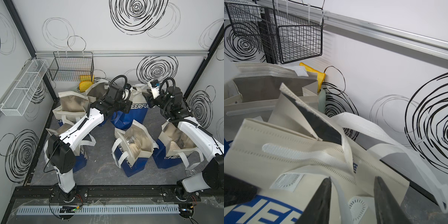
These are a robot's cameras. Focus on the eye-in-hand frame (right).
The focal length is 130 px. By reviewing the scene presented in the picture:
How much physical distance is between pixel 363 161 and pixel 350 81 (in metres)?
0.387

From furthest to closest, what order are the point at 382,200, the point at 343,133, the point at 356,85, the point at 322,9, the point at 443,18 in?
1. the point at 356,85
2. the point at 322,9
3. the point at 443,18
4. the point at 343,133
5. the point at 382,200

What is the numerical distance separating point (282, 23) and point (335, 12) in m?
0.256

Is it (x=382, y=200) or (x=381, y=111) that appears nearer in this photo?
(x=382, y=200)

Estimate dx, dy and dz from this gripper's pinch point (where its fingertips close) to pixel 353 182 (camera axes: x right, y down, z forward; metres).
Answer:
(0.006, 0.021, 0.041)

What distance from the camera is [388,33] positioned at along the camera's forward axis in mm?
294

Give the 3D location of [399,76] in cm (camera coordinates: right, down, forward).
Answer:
(19.4, -10.0, 35.4)

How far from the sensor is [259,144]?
0.114 m

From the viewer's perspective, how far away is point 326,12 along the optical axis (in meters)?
0.380

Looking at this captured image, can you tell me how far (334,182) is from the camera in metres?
0.132

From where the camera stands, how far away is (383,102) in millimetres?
427

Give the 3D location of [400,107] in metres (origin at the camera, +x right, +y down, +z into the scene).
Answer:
(0.217, -0.015, 0.391)

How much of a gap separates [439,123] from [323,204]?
406 mm

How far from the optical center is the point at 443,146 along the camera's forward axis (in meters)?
0.348

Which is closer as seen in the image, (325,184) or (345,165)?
(325,184)

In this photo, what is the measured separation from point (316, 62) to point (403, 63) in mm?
369

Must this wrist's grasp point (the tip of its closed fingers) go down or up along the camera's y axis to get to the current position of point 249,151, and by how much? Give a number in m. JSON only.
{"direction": "up", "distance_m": 0.020}

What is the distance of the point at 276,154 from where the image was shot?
0.396 ft

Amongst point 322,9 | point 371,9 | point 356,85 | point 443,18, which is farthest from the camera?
point 356,85

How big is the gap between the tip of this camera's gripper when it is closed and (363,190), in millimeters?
56

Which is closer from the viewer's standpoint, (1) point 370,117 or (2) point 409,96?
(2) point 409,96

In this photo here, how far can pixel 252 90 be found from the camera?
35.7 centimetres

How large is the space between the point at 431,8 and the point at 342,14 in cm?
24.7

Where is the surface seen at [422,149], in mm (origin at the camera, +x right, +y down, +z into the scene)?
(298, 120, 395)

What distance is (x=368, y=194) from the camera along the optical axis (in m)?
0.138

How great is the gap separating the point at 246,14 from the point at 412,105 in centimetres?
66.7

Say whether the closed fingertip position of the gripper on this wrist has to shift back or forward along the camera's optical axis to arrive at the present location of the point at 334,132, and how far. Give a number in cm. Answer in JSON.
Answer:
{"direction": "forward", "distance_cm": 3.7}
